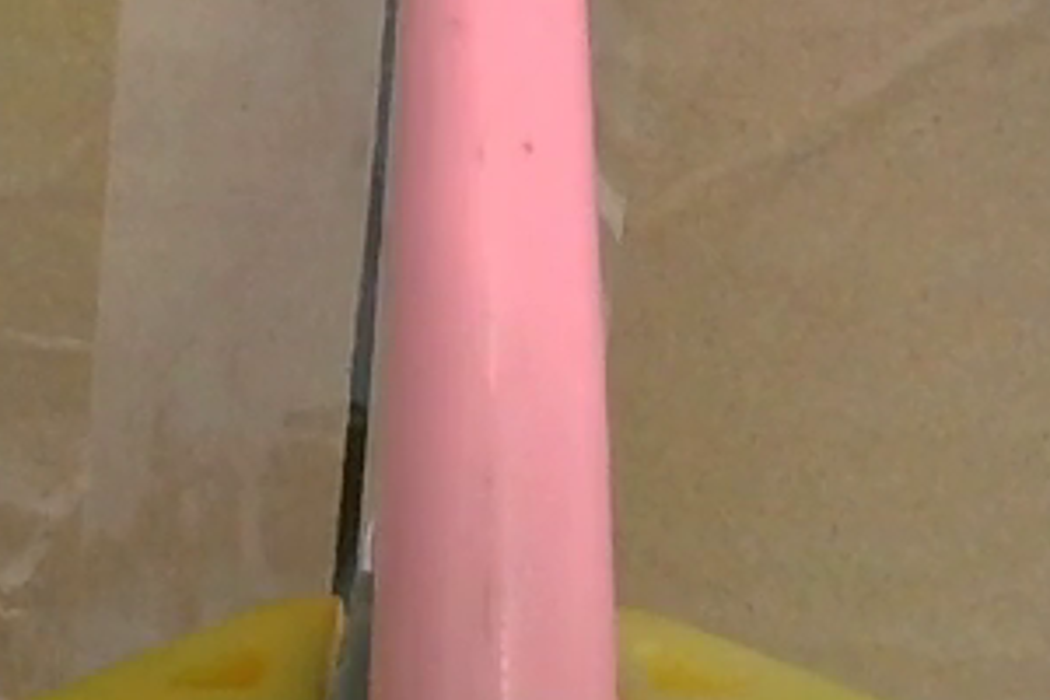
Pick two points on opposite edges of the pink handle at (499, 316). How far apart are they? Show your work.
True span ≈ 1.1 cm
Endpoints: (383, 316), (600, 316)
Span in the image = 600 − 383 = 217 px
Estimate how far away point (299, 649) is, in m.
0.083
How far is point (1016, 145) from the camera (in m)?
0.117
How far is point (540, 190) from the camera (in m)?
0.072
